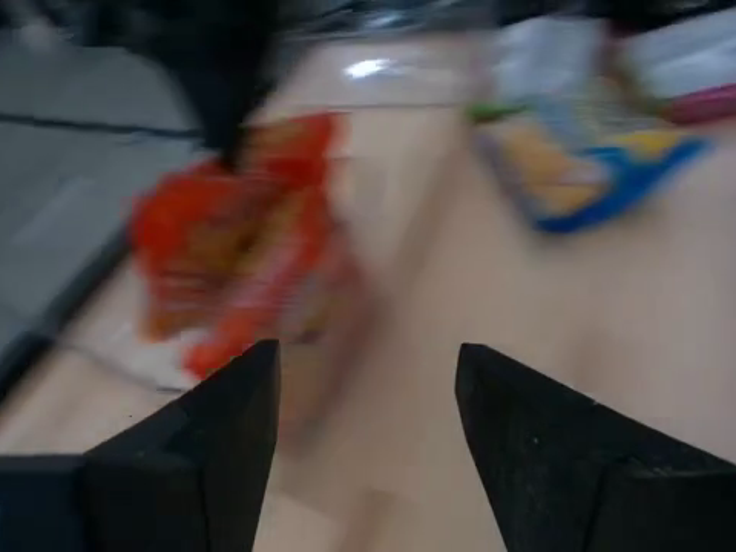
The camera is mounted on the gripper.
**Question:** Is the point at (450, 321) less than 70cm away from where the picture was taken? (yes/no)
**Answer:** yes

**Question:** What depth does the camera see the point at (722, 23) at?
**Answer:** approximately 42.6cm

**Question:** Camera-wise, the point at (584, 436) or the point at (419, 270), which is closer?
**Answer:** the point at (584, 436)

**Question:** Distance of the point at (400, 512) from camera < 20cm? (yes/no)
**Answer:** no

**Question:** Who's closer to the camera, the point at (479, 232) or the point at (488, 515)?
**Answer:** the point at (488, 515)

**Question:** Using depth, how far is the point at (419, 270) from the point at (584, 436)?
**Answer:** approximately 31.2cm

